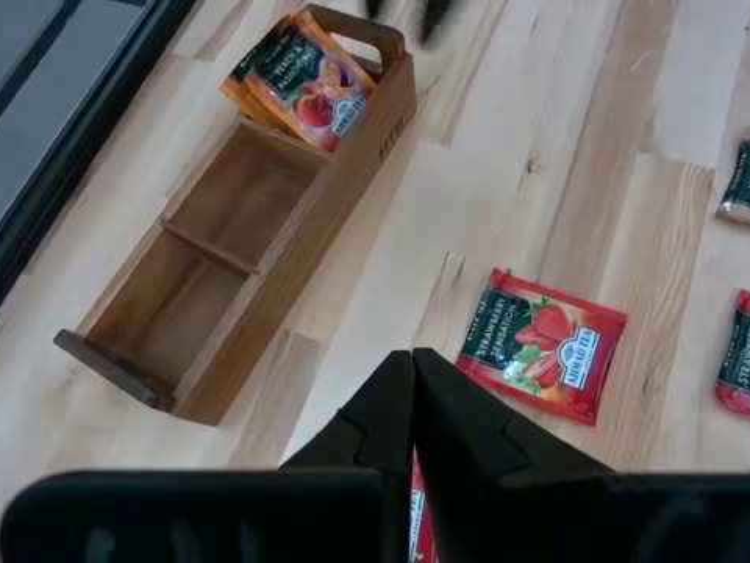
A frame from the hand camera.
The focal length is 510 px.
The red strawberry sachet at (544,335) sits 0.273 metres from the camera.
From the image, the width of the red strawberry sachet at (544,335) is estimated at 0.074 metres.
